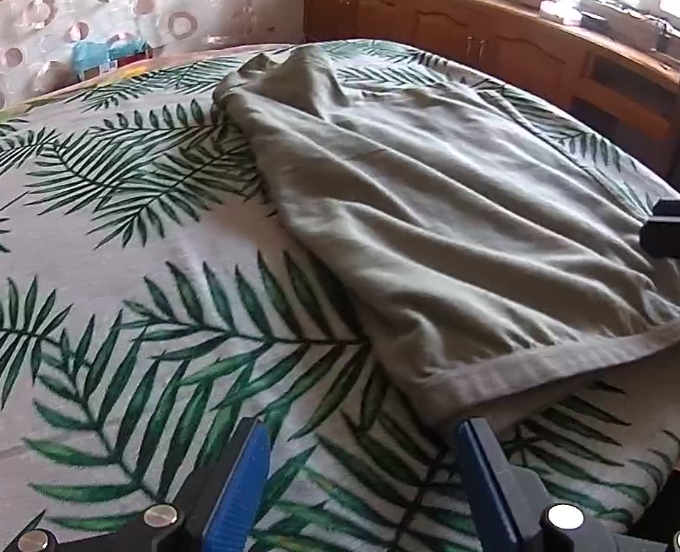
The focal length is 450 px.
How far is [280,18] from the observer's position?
2001mm

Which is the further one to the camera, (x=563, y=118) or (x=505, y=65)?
(x=505, y=65)

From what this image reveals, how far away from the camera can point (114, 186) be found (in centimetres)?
22.7

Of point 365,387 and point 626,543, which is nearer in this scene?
point 626,543

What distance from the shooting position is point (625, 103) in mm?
1043

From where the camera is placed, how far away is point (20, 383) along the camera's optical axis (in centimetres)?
13.4

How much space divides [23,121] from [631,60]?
1341 millimetres

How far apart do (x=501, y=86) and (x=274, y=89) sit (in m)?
0.217

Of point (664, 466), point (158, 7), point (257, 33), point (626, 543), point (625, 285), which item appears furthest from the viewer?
point (257, 33)

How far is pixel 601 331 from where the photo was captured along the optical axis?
154mm

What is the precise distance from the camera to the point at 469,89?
340 mm

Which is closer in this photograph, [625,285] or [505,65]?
[625,285]

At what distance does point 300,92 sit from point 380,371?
19.3cm

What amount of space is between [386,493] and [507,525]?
54 millimetres

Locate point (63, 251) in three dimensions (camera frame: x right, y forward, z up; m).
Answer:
(-0.131, 0.187, 0.014)

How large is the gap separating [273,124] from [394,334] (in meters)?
0.143

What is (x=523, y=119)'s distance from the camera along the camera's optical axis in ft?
1.042

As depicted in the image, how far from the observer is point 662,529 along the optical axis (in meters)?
0.162

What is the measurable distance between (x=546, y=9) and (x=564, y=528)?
1598mm

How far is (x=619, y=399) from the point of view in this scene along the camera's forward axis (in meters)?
0.142

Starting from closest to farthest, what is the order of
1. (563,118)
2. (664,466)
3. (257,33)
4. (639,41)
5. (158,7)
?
(664,466) → (563,118) → (639,41) → (158,7) → (257,33)

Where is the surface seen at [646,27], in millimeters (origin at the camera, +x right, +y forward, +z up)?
(1017, 1114, 889)

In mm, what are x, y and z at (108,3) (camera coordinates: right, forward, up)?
(-1008, 1520, 1207)
